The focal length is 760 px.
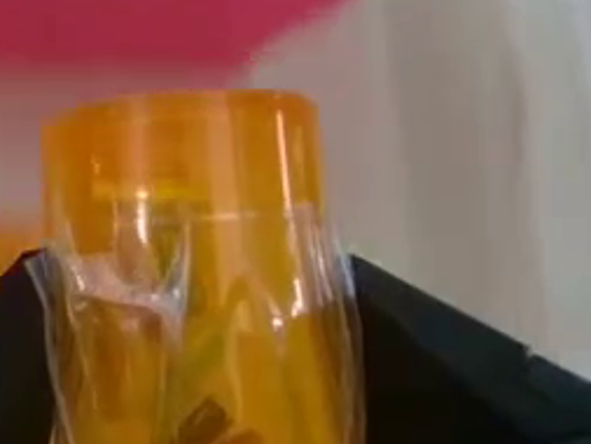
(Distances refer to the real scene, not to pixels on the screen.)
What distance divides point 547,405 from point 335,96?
20.3cm

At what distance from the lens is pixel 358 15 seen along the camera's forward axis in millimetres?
283

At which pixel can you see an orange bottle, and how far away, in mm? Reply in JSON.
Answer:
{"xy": [185, 279], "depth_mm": 82}

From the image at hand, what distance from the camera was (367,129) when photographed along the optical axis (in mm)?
269

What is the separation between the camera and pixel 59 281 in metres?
0.084

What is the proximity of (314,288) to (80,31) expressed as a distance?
13.9 centimetres

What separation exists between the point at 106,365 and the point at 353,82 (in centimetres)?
20.5

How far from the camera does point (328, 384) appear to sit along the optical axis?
0.292ft

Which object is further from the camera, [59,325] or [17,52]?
[17,52]

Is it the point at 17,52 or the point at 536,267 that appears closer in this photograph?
the point at 17,52

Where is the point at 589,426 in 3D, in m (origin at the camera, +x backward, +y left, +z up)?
(-0.069, -0.023, -0.016)

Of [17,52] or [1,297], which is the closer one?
[1,297]

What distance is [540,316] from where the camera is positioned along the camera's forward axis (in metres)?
0.278

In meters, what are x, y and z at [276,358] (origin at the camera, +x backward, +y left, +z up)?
(-0.084, 0.003, -0.015)

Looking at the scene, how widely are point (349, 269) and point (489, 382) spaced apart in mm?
30

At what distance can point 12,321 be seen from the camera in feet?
0.262

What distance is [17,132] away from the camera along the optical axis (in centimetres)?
20.7

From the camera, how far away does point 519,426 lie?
6.7 centimetres
